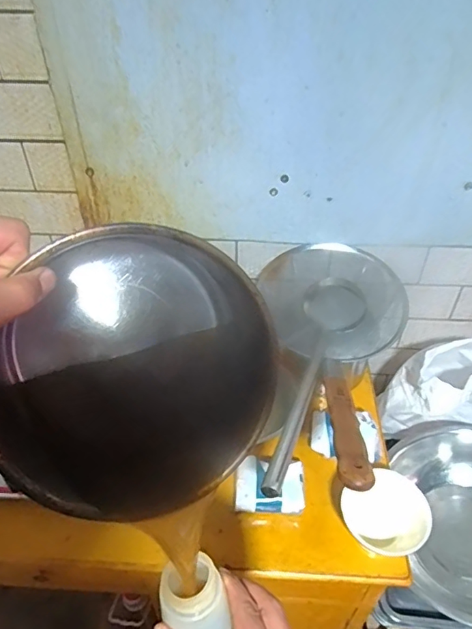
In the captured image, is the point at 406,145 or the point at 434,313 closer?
the point at 406,145

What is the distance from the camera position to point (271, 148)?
897mm

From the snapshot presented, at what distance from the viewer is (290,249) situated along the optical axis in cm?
104.4

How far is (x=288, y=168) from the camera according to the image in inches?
36.52

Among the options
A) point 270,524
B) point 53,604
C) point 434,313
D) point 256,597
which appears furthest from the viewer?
point 53,604

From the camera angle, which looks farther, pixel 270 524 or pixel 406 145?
pixel 406 145

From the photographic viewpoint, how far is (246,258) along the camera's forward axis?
1075 millimetres

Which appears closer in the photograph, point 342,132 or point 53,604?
point 342,132

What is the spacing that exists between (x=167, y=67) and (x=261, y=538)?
2.591ft

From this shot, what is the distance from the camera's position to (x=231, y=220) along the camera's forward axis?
101.6 cm

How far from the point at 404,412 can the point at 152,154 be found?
77.9cm

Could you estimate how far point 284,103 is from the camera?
2.752ft

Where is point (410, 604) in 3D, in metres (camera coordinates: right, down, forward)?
(0.330, 0.550, 0.911)

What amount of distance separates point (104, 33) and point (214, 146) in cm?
25.2

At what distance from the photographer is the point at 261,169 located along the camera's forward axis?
3.043 ft

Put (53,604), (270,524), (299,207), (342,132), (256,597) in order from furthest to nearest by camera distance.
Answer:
(53,604) → (299,207) → (342,132) → (270,524) → (256,597)

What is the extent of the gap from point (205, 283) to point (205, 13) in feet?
1.77

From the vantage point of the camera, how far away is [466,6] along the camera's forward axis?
730 millimetres

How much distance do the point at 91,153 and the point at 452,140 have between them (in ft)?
2.21

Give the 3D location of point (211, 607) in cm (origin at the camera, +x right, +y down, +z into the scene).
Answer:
(-1.9, 23.2, 38.1)

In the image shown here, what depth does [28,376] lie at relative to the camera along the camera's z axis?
1.332ft

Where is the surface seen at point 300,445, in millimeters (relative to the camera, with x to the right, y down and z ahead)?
(120, 244, 894)

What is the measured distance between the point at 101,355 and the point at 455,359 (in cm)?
97.8
